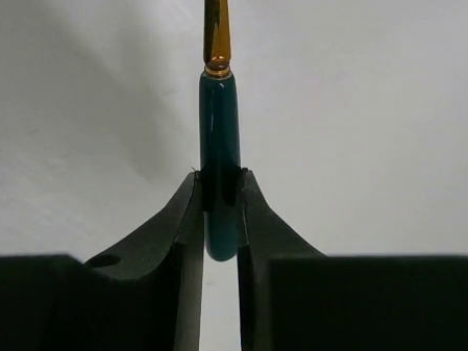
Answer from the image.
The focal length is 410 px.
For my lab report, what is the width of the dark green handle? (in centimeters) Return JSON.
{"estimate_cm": 1.3}
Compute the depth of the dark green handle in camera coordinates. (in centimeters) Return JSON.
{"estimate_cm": 13.1}
